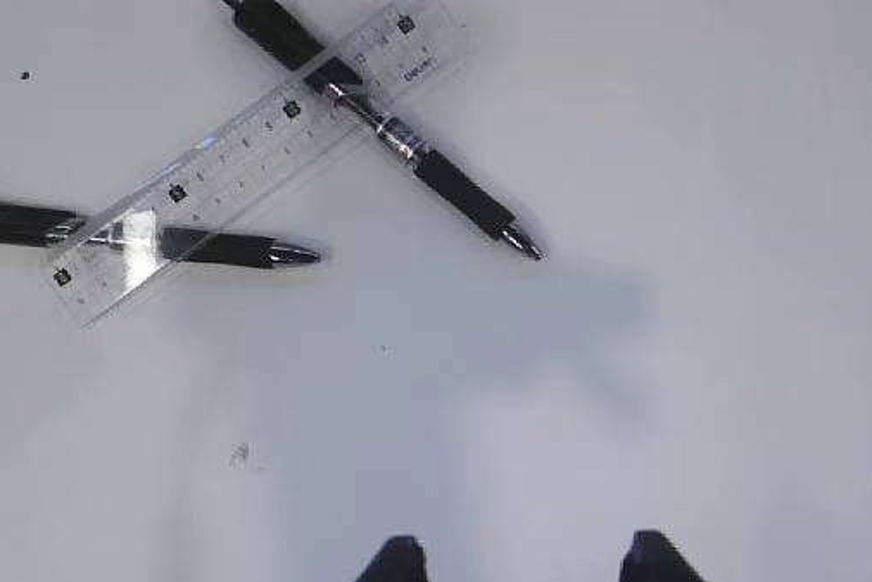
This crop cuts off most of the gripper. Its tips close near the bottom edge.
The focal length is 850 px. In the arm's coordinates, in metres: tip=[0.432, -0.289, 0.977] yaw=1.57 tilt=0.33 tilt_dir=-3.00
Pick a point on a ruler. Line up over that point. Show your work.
Ruler: pixel (408, 42)
Spot straight below the gripper: (533, 403)
Offset right in the picture ≈ -0.043 m
Offset up in the picture ≈ 0.127 m
Picture right, in the arm's axes = (cos(yaw), sin(yaw)) = (cos(1.57), sin(1.57)) = (0.001, 1.000)
Picture up, in the arm's axes = (-sin(yaw), cos(yaw)) = (-1.000, 0.001)
Move = offset right * picture right + offset up * picture up = -0.043 * (0.001, 1.000) + 0.127 * (-1.000, 0.001) = (-0.127, -0.043) m
Goal = tip + move = (0.432, -0.289) + (-0.127, -0.043) = (0.305, -0.332) m
Length of the move = sqrt((-0.127)^2 + (-0.043)^2) = 0.134 m
Lined up before moving (within 0.02 m)? 0.134 >= 0.02, so no
